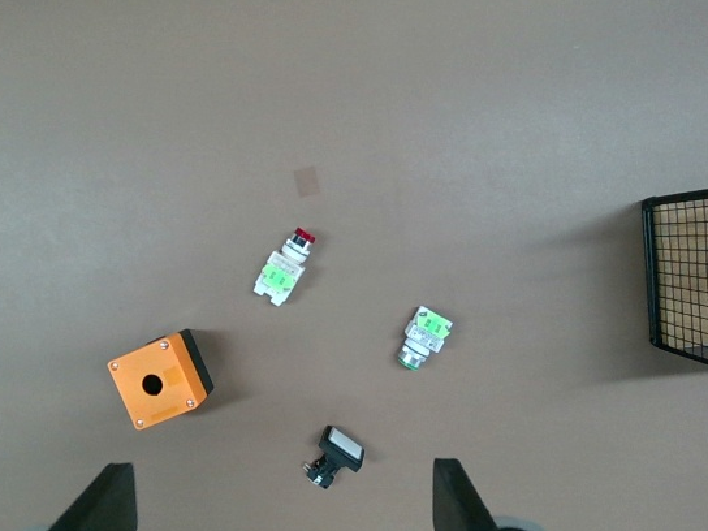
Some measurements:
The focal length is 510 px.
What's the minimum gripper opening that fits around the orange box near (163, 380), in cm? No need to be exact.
9 centimetres.
